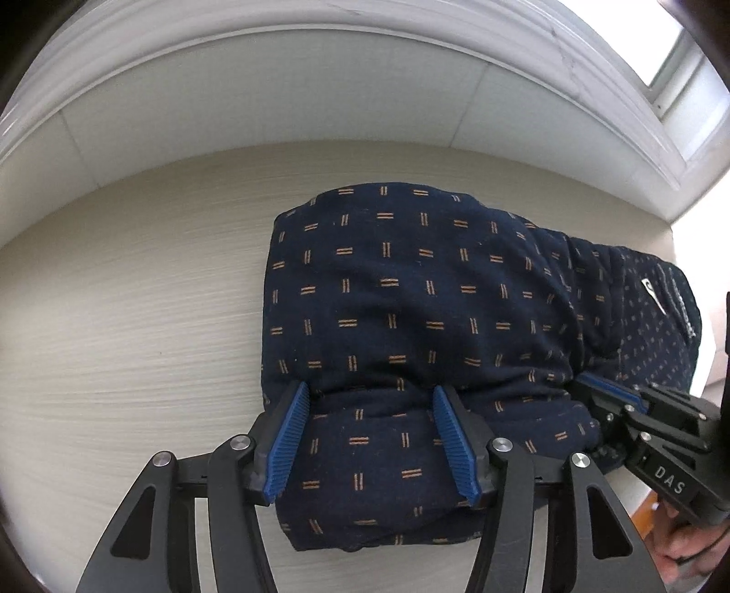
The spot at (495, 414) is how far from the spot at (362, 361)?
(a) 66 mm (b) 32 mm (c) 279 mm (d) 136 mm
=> (a) 66 mm
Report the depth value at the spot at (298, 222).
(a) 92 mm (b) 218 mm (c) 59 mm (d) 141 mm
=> (d) 141 mm
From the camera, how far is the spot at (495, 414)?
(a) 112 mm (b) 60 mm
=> (a) 112 mm
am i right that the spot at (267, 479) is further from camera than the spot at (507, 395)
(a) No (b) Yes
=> (a) No
